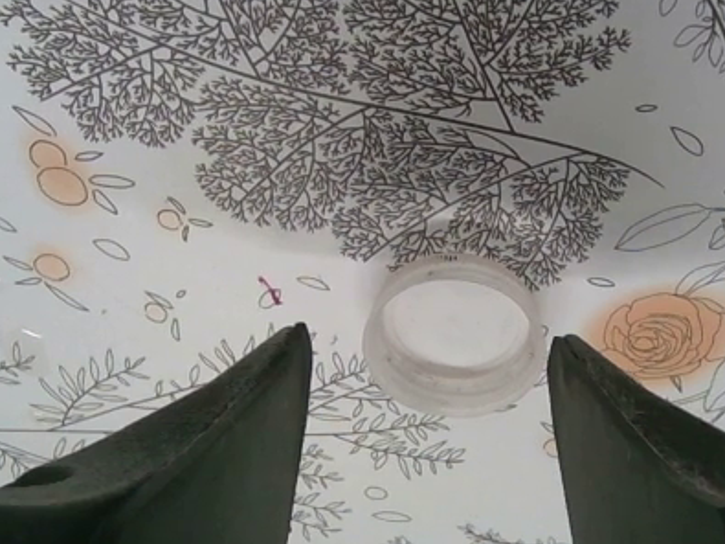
estimated 3D distance, point column 57, row 219 to the pale cap seen at column 454, row 331: 9.6 cm
estimated 3D distance, point column 459, row 427 to point column 417, row 226: 6.3 cm
estimated 3D distance, point column 287, row 410 to point column 188, row 149: 6.3 cm
depth order the pale cap seen at column 454, row 331 vs point column 287, row 410 - farther: the pale cap seen at column 454, row 331
point column 188, row 149 depth from viewpoint: 15.8 cm
